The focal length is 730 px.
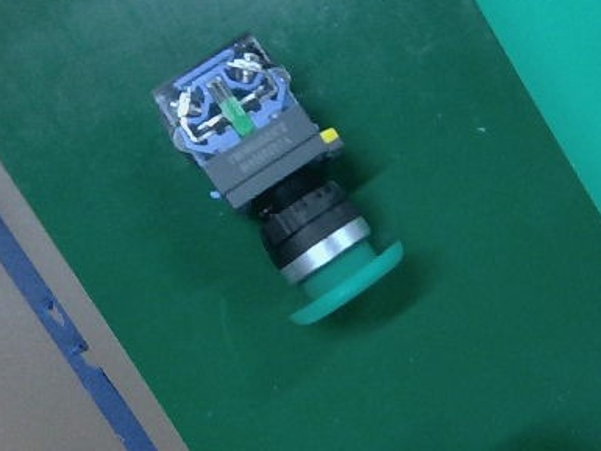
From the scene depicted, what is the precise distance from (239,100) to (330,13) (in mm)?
39

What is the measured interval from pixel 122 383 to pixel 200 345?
0.082 m

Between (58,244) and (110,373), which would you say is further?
(110,373)

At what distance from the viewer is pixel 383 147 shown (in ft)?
0.717

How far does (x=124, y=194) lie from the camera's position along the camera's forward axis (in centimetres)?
21.8

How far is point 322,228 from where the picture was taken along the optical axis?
20.0cm

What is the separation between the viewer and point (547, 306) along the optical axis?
0.721 ft

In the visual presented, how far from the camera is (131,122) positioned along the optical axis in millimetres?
217

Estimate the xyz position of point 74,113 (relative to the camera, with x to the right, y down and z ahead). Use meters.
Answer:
(-0.066, -0.033, 0.217)

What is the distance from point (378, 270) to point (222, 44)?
81 mm

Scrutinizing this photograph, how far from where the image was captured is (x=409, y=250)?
0.720 feet

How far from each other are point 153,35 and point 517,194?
0.389ft

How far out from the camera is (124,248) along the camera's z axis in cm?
21.9

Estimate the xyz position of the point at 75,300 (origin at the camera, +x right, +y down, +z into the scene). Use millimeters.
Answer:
(-87, 29, 286)

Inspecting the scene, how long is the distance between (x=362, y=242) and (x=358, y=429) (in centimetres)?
5.9

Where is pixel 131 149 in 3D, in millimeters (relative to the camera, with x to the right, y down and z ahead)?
(-49, -22, 218)

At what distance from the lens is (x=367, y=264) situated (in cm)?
20.6

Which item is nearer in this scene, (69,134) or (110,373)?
(69,134)

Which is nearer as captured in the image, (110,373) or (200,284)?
(200,284)

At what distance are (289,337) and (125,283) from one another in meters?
0.051

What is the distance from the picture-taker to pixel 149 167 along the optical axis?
218mm
